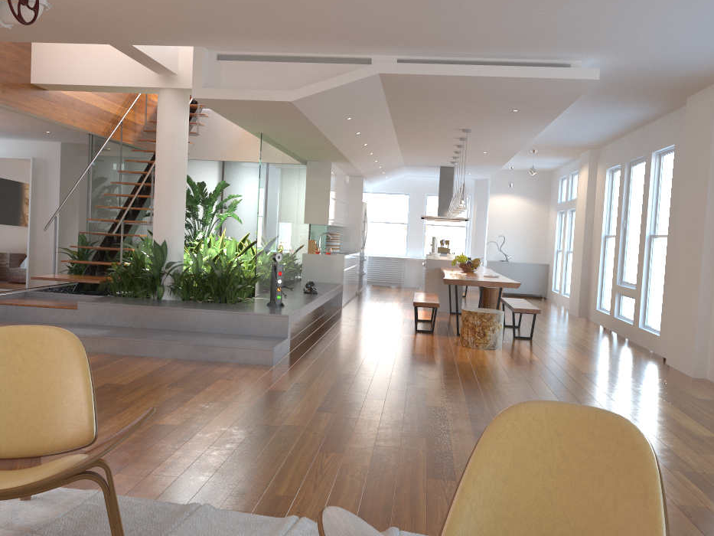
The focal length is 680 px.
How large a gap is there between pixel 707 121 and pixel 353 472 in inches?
197

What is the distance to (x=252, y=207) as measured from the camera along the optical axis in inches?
451

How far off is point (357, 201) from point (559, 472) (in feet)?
37.7

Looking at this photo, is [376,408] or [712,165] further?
[712,165]

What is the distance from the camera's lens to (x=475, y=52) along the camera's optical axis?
18.3ft

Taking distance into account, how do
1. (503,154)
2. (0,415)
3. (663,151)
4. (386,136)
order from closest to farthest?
(0,415) < (663,151) < (386,136) < (503,154)

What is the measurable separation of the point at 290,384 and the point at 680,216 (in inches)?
171

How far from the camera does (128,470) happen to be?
320 centimetres

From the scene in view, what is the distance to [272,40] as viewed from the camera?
556 centimetres

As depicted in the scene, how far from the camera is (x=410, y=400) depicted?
15.9ft

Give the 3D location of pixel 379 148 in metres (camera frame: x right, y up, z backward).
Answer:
(0.33, 1.75, -9.99)

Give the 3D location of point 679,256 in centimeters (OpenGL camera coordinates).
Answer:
(323, 11, -679)

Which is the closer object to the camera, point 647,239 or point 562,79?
point 562,79

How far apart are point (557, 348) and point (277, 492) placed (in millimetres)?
5341

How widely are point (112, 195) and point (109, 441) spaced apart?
7.04 meters

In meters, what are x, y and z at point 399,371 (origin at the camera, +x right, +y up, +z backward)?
(0.36, -0.90, -5.87)

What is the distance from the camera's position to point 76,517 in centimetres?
265

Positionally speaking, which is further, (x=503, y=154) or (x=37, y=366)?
(x=503, y=154)

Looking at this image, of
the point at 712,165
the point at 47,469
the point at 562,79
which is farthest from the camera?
the point at 712,165

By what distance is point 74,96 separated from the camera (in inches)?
318

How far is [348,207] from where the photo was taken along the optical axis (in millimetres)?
13151

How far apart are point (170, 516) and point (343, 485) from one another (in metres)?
0.82

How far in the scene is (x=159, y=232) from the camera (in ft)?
23.4
